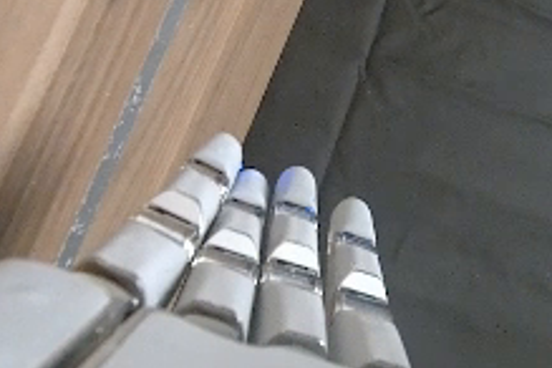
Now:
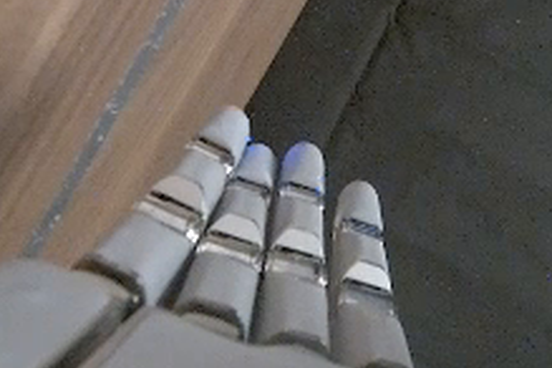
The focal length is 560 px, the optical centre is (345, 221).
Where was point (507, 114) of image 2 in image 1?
[492, 148]
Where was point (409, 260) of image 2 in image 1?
[413, 313]
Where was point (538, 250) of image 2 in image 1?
[543, 281]
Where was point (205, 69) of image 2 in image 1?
[175, 160]
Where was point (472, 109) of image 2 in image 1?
[455, 149]
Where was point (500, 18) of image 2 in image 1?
[470, 55]
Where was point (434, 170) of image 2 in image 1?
[426, 216]
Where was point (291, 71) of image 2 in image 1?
[267, 140]
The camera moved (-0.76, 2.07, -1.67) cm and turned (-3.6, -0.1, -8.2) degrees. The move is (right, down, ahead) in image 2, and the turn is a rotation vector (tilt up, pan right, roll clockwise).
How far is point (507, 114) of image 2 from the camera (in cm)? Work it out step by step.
Same point in image 1: (492, 148)
Lens distortion: small, but non-square pixels can throw off triangulation
Estimated depth: about 57.5 cm
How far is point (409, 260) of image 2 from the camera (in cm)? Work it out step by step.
Same point in image 1: (413, 313)
Lens distortion: small, but non-square pixels can throw off triangulation
Estimated depth: about 57.3 cm
